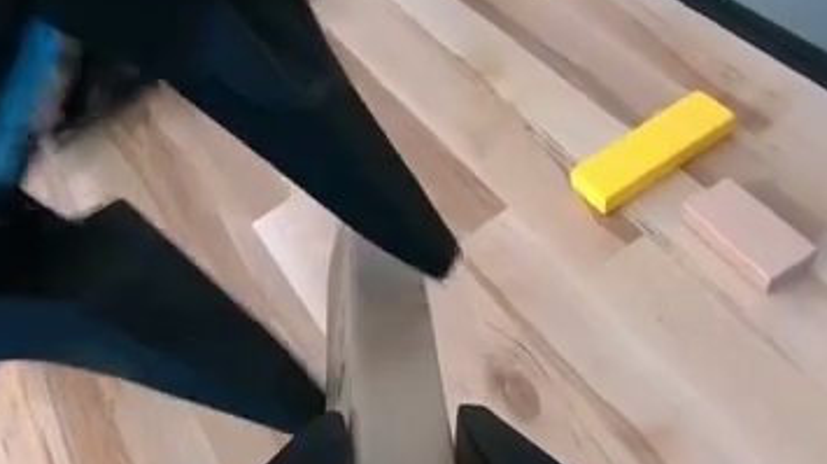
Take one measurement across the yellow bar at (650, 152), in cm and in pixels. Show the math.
Actual size ≈ 9.5 cm
Endpoints: (583, 195), (723, 106)
Size in the image = sqrt((723 - 583)^2 + (195 - 106)^2) = 166 px
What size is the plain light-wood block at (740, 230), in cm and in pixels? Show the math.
Actual size ≈ 6.4 cm
Endpoints: (696, 194), (792, 272)
Size in the image = sqrt((792 - 696)^2 + (272 - 194)^2) = 124 px
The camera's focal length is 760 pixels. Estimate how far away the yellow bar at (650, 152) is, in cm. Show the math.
Distance from the camera = focal length * actual size / size in the image = 760 * 9.5 / 166 = 43.5 cm
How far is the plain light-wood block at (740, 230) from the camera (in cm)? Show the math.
Distance from the camera = focal length * actual size / size in the image = 760 * 6.4 / 124 = 39.2 cm
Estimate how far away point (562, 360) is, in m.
0.390
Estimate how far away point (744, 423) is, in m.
0.348
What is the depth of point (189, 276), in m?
0.150
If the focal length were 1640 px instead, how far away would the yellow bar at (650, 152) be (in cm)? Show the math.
Distance from the camera = focal length * actual size / size in the image = 1640 * 9.5 / 166 = 93.9 cm
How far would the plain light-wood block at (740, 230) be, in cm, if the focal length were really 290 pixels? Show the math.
Distance from the camera = focal length * actual size / size in the image = 290 * 6.4 / 124 = 15.0 cm
